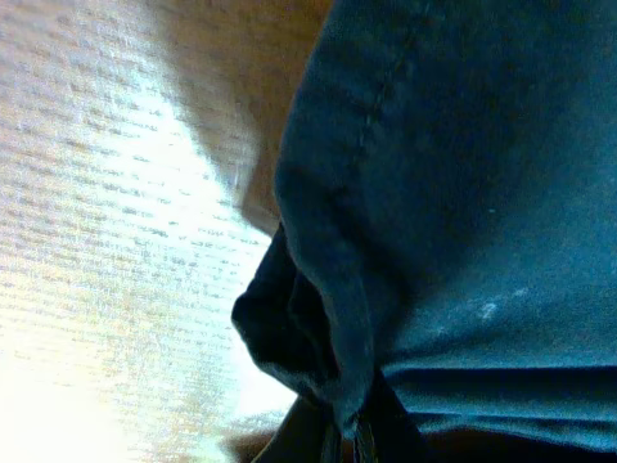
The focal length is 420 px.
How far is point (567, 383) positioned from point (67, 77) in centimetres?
14.1

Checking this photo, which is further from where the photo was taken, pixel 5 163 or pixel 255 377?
pixel 255 377

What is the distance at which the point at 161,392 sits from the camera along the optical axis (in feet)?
0.43

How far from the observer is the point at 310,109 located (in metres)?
0.07

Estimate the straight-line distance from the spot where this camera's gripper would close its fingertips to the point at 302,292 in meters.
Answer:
0.02

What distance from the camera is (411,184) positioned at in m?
0.08

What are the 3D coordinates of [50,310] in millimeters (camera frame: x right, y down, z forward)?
(-63, 19, 108)

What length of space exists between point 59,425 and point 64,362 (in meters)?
0.04

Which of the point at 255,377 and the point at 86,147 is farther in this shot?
the point at 255,377

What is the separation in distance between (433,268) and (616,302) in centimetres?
4.7

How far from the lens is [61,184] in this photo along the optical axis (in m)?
0.09

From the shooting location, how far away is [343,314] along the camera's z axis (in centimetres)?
8.8

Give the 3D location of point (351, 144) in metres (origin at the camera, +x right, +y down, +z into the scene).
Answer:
(0.008, -0.016, 0.076)

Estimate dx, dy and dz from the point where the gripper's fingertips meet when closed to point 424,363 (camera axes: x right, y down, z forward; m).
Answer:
(0.022, 0.000, 0.010)

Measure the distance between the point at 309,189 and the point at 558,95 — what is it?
0.154 ft

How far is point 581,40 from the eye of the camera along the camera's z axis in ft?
0.20

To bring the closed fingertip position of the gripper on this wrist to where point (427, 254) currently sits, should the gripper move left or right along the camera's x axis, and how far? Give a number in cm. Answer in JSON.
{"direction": "right", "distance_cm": 1.8}

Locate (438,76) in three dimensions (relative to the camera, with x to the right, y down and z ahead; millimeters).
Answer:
(22, -26, 69)

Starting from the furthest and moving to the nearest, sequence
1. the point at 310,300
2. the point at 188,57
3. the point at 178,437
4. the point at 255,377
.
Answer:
the point at 178,437
the point at 255,377
the point at 310,300
the point at 188,57

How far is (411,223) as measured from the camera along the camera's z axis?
0.279ft

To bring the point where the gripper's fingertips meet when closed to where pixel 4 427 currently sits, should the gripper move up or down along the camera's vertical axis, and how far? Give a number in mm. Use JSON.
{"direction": "down", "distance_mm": 31}

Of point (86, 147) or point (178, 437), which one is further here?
point (178, 437)

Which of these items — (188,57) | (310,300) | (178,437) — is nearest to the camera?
(188,57)

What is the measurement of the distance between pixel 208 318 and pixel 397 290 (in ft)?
0.16

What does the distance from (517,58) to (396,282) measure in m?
0.05

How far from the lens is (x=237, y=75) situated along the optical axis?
70 mm

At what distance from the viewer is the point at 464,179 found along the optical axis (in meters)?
0.08
